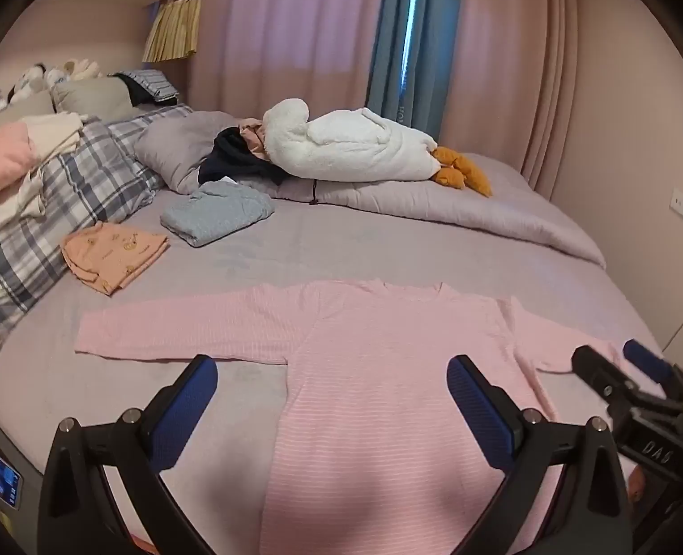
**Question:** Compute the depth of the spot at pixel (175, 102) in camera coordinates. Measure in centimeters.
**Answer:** 98.2 centimeters

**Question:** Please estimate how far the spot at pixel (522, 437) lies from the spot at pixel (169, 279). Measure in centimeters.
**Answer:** 51.0 centimeters

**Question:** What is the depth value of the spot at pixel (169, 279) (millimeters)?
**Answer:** 418 millimeters

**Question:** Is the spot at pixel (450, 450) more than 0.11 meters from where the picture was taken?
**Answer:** yep

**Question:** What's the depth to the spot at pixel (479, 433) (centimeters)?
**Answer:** 7.6 centimeters

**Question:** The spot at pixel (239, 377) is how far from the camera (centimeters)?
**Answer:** 29.8 centimeters

